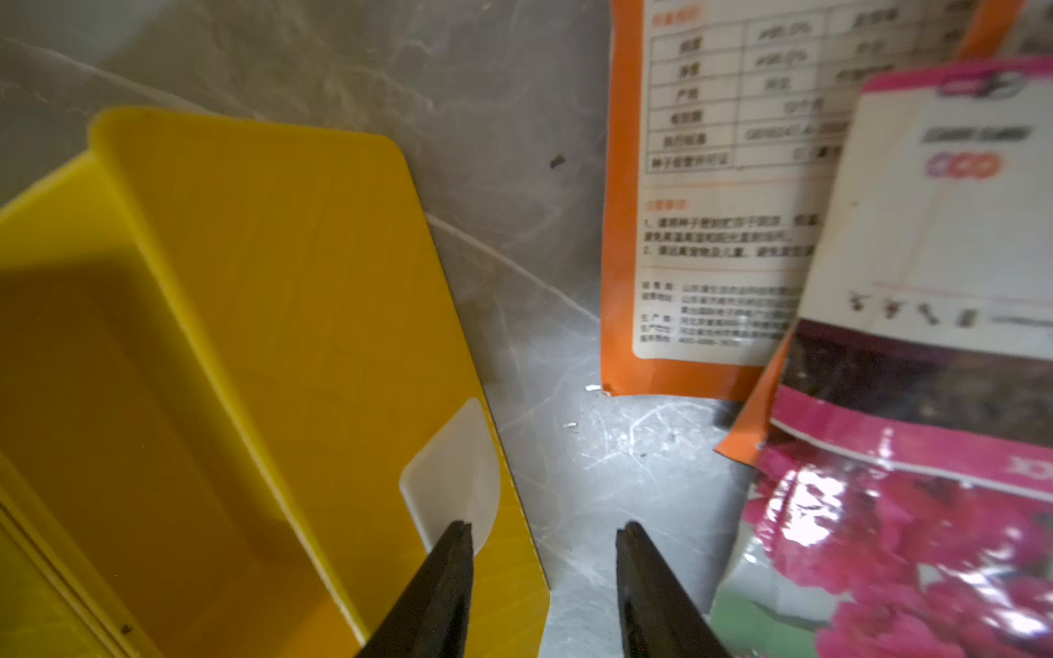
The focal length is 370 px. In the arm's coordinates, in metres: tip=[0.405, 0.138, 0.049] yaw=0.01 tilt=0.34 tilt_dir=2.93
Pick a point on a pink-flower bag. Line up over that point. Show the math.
Pink-flower bag: pixel (912, 455)
Going straight down, the gripper lands at: (575, 439)
Gap right in the image ≈ 0.079 m
Gap up in the image ≈ 0.028 m (as if seen from straight overhead; perspective puts the point's pixel below the landing spot)
Image right, in the arm's axes = (cos(yaw), sin(yaw)) = (cos(0.01), sin(0.01)) = (1.000, 0.010)
Image up, in the arm's axes = (-sin(yaw), cos(yaw)) = (-0.010, 1.000)
Move = gap right × image right + gap up × image up = 0.079 × (1.000, 0.010) + 0.028 × (-0.010, 1.000) = (0.079, 0.029) m
New position = tip + move = (0.405, 0.138) + (0.079, 0.029) = (0.484, 0.167) m
Length of the move = √(0.079² + 0.029²) = 0.084 m
Lined up to begin with (within 0.02 m)? 0.084 ≥ 0.02, so no
